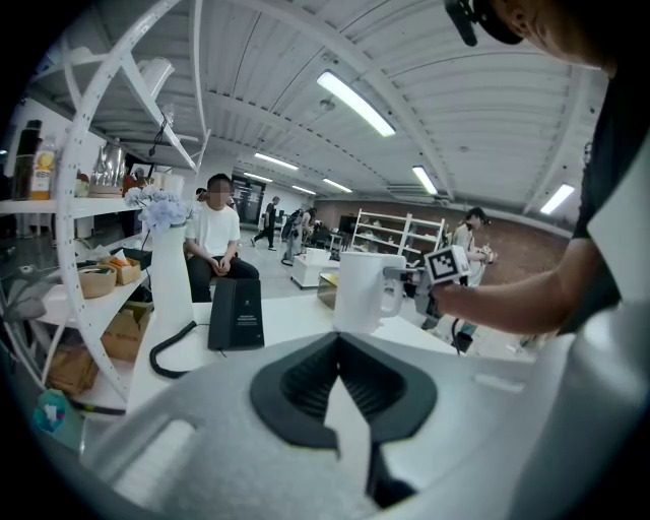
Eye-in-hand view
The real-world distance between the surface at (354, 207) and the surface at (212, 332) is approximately 5.19 metres.
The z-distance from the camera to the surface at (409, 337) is 0.46 metres.
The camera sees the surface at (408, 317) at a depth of 2.30 metres.
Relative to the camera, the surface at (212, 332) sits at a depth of 0.25 metres.
